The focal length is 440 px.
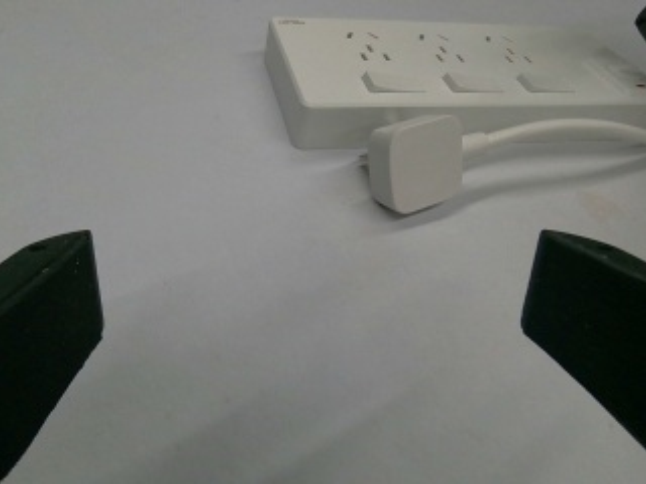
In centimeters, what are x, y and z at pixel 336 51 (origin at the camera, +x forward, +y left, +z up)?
(22.8, -0.6, 9.9)

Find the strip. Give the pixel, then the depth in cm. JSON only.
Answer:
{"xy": [459, 81], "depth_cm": 22.6}

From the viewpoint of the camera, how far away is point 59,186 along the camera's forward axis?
0.550 feet

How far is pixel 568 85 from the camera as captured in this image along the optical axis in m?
0.25

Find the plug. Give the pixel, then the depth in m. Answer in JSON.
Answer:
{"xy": [416, 162], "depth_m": 0.180}

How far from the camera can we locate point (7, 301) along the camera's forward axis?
0.06 metres

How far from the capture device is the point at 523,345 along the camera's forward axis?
164 millimetres

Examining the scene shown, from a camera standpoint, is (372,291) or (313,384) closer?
(313,384)

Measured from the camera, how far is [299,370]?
0.460 ft

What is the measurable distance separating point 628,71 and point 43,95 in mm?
320

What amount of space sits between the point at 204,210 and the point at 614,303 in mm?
139

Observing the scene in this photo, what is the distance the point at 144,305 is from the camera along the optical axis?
143mm

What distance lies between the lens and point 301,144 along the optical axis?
0.21 meters

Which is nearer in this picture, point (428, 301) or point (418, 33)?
point (428, 301)

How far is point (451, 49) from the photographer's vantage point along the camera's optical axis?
253 mm

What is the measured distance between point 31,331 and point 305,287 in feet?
0.34

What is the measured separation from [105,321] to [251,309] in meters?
0.05

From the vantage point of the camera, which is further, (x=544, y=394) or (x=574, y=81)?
(x=574, y=81)

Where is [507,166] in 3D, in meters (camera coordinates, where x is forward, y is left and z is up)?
(0.232, -0.093, 0.039)
